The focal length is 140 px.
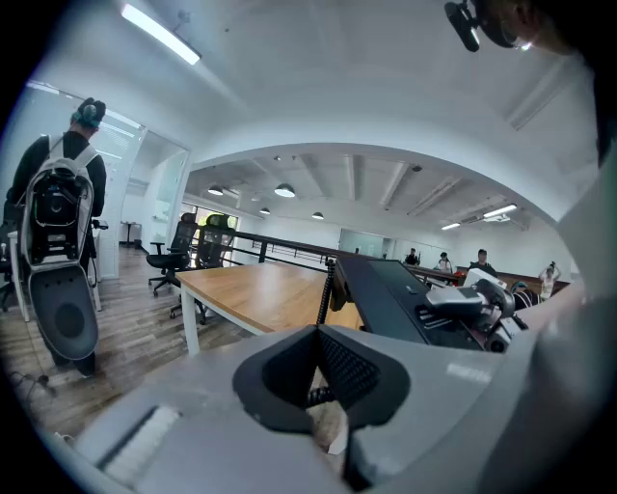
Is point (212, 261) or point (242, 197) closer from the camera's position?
point (212, 261)

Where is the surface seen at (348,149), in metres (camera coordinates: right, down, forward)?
(0.398, -1.092, 1.357)

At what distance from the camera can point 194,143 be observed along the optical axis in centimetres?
190.5

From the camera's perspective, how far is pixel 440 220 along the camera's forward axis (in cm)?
479.1

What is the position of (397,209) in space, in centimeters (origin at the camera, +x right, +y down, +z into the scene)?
(354.3, -167.7, 537.2)

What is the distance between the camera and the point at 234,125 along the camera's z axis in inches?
72.40

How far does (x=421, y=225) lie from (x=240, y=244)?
822.0cm

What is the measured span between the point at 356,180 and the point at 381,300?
532.0 centimetres

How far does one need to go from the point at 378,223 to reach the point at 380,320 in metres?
6.117

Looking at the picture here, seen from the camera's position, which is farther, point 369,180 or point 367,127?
point 369,180

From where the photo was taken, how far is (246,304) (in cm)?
48.5

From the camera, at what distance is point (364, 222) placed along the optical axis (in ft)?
18.520

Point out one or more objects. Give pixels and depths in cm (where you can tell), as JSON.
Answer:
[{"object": "telephone", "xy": [395, 295], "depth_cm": 16.2}, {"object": "coiled cord", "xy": [325, 294]}]

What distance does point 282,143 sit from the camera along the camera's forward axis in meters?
1.497

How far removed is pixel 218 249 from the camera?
4.978 ft

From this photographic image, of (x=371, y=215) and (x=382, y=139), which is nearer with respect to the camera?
(x=382, y=139)

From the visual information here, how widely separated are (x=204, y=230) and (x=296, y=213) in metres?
4.895

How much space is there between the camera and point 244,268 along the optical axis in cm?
93.6
